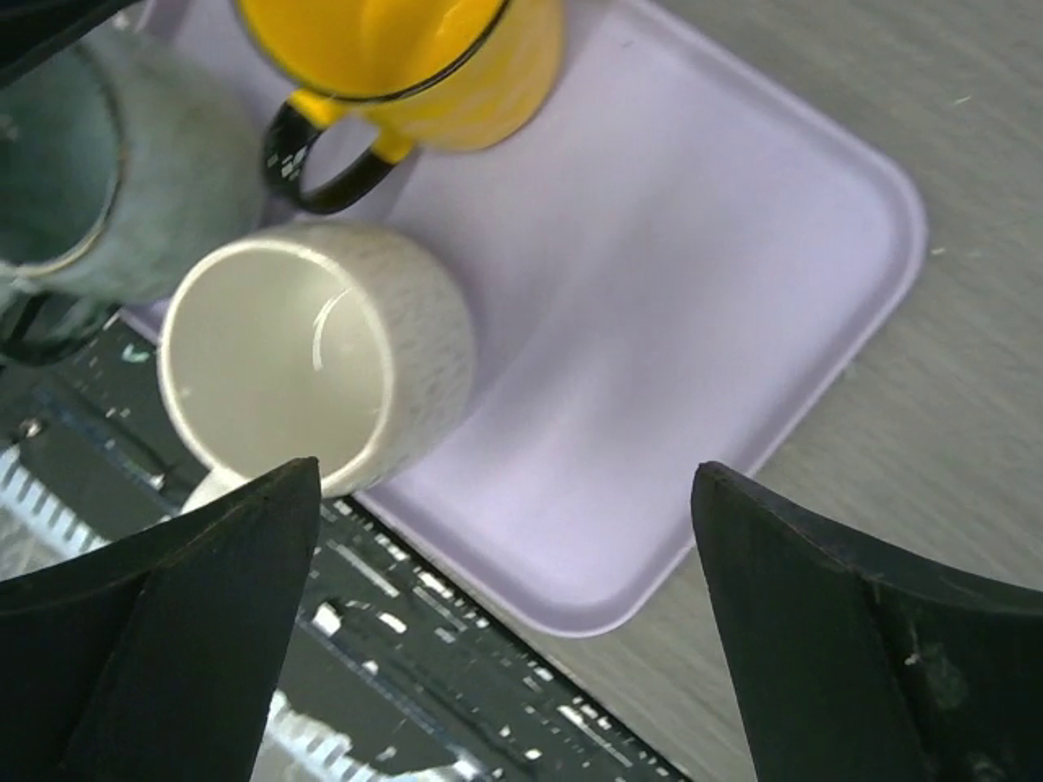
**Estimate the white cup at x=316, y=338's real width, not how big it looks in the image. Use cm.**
10.1 cm

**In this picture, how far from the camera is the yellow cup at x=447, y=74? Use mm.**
168 mm

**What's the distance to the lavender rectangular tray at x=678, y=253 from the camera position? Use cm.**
24.5 cm

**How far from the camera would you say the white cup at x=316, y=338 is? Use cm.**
24.3 cm

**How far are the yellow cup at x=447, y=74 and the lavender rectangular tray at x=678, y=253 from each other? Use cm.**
11.6 cm

